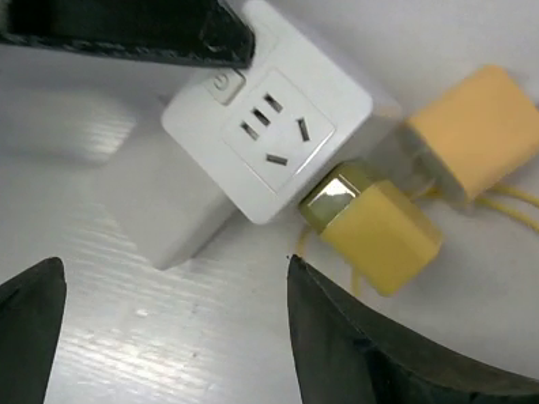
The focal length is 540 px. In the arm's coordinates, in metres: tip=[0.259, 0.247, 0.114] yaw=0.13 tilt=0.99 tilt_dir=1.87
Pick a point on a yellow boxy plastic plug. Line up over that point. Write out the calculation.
Yellow boxy plastic plug: pixel (358, 210)
Where the gripper would land: (240, 266)
Offset right in the image ≈ 0.052 m
Offset up in the image ≈ 0.019 m
Image right, in the arm's axes = (cos(yaw), sin(yaw)) = (cos(0.13), sin(0.13)) = (0.992, 0.130)
Image up, in the arm's axes = (-sin(yaw), cos(yaw)) = (-0.130, 0.992)
Move = offset right × image right + offset up × image up = 0.052 × (0.992, 0.130) + 0.019 × (-0.130, 0.992) = (0.049, 0.026) m
Goal = tip + move = (0.259, 0.247) + (0.049, 0.026) = (0.308, 0.273) m
Distance to move = √(0.049² + 0.026²) = 0.055 m
Lined up already (within 0.02 m)? 0.055 ≥ 0.02, so no
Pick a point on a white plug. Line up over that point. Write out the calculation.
White plug: pixel (267, 128)
Where the gripper would land: (240, 266)
Offset right in the image ≈ 0.023 m
Offset up in the image ≈ 0.047 m
Image right, in the arm's axes = (cos(yaw), sin(yaw)) = (cos(0.13), sin(0.13)) = (0.992, 0.130)
Image up, in the arm's axes = (-sin(yaw), cos(yaw)) = (-0.130, 0.992)
Move = offset right × image right + offset up × image up = 0.023 × (0.992, 0.130) + 0.047 × (-0.130, 0.992) = (0.017, 0.050) m
Goal = tip + move = (0.259, 0.247) + (0.017, 0.050) = (0.276, 0.297) m
Distance to move = √(0.017² + 0.050²) = 0.053 m
Lined up already (within 0.02 m)? 0.053 ≥ 0.02, so no
